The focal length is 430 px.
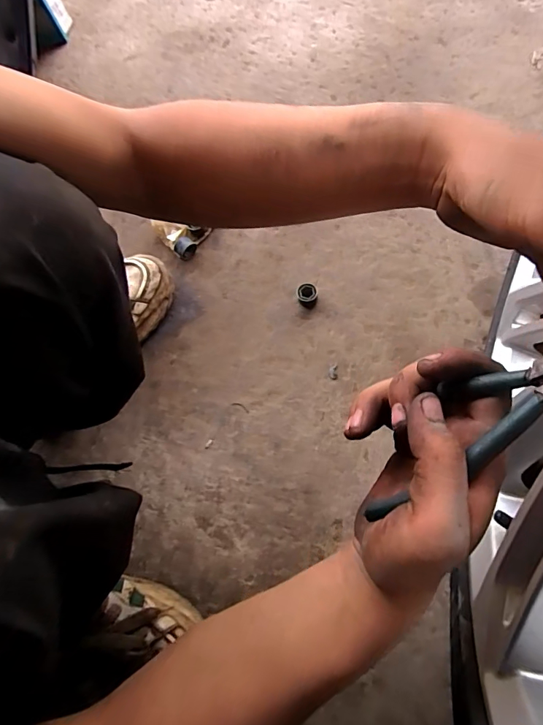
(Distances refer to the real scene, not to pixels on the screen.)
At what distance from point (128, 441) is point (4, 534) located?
0.435 meters

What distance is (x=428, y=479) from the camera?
0.179 metres

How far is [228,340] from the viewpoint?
62.6 centimetres

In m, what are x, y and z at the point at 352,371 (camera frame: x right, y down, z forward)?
(0.115, 0.009, 0.579)

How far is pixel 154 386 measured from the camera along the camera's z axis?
2.071 feet

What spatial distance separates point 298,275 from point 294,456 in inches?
10.25

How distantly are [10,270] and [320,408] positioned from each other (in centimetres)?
42.6

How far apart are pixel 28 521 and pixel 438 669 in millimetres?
471

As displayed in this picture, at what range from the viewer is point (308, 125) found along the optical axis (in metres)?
0.225

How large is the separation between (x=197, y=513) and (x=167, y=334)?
0.810 ft

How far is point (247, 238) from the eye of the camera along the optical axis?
0.675m

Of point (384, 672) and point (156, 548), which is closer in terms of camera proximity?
point (384, 672)

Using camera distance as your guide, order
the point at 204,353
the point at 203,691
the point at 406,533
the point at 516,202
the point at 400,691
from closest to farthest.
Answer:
the point at 516,202 < the point at 406,533 < the point at 203,691 < the point at 400,691 < the point at 204,353

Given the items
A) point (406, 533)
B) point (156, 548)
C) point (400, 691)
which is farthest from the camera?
point (156, 548)

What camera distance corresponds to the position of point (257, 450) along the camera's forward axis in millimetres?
575

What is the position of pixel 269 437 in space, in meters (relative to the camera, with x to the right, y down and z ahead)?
(0.003, 0.093, 0.576)

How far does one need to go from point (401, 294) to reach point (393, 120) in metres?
0.425

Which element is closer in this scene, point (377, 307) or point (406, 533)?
point (406, 533)

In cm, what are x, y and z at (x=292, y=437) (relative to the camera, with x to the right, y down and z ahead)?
(3.2, 9.3, 57.0)

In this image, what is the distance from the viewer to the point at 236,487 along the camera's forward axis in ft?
1.860

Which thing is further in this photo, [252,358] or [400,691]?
[252,358]

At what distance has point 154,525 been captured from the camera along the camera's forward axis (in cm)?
57.5

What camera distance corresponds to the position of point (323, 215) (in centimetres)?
26.3
